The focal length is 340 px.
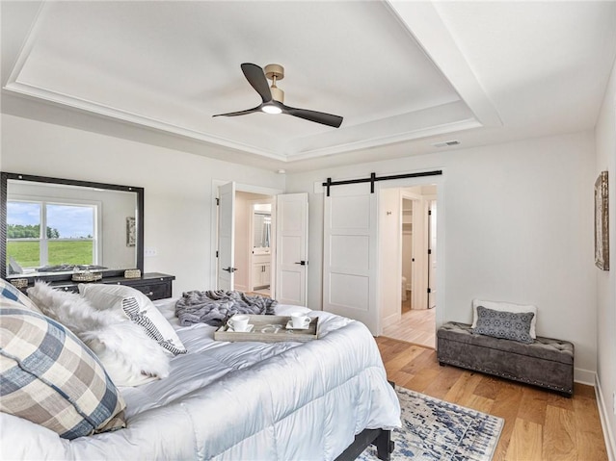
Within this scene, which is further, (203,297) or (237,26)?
(203,297)

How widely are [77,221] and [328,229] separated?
3129 mm

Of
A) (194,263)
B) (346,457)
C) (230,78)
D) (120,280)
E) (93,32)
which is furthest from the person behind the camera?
(194,263)

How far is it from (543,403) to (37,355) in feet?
11.4

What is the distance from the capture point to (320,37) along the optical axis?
221cm

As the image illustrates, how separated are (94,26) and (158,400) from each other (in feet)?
7.38

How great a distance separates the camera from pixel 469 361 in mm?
3398

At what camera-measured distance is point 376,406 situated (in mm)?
1955

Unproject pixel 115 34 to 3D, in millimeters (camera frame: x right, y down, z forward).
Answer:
(-1251, -1276, 2217)

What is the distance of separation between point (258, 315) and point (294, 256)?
9.99 ft

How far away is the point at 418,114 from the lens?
349 centimetres

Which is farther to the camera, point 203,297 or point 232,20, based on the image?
point 203,297

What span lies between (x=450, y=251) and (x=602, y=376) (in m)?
1.72

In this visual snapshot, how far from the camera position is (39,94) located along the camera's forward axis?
256cm

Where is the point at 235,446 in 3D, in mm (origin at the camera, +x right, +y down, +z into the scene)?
(-261, 782, 1236)

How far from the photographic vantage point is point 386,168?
4.54 metres

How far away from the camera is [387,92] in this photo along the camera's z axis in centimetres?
309

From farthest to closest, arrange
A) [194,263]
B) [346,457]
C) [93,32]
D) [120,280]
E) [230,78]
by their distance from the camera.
[194,263] > [120,280] > [230,78] > [93,32] > [346,457]

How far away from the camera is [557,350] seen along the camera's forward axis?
9.86ft

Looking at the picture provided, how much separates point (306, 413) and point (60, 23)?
2675 millimetres

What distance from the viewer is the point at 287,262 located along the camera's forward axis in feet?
18.0

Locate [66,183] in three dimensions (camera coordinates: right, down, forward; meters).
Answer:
(-2.35, -0.46, 3.32)

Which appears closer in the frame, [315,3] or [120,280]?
[315,3]
